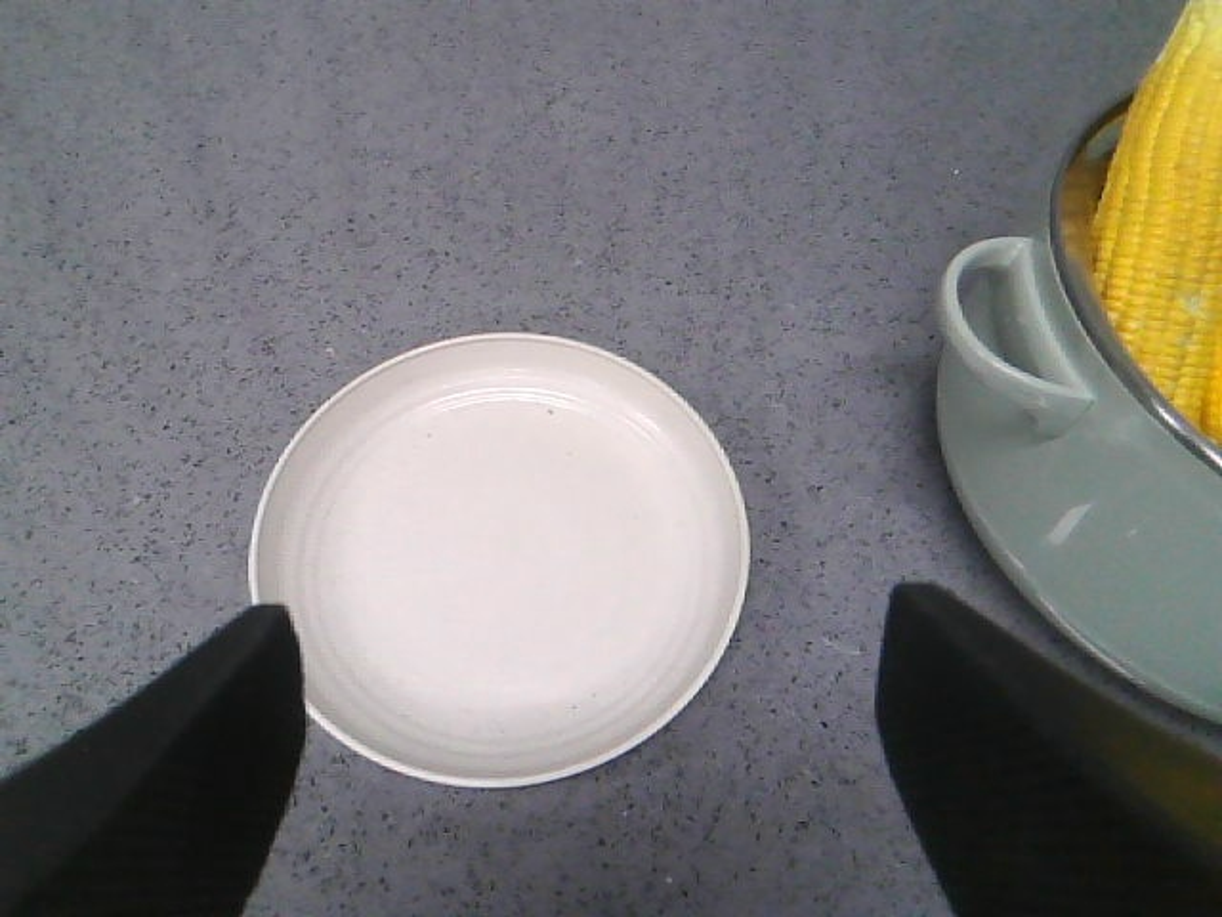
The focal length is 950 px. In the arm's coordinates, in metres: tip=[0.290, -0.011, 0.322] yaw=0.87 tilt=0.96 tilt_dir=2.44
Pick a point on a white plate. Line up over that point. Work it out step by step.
White plate: at (497, 554)
Where the gripper would land: (567, 906)
Error right in the picture ≈ -0.030 m
Error up in the picture ≈ 0.127 m
Picture right, in the arm's axes = (cos(yaw), sin(yaw)) = (cos(0.87), sin(0.87)) = (0.645, 0.764)
Picture up, in the arm's axes = (-sin(yaw), cos(yaw)) = (-0.764, 0.645)
Move = error right * picture right + error up * picture up = -0.030 * (0.645, 0.764) + 0.127 * (-0.764, 0.645) = (-0.116, 0.059) m
Goal = tip + move = (0.290, -0.011) + (-0.116, 0.059) = (0.174, 0.048) m
Distance to move = sqrt((-0.116)^2 + 0.059^2) = 0.130 m
Already lined up (within 0.02 m)? 0.130 >= 0.02, so no
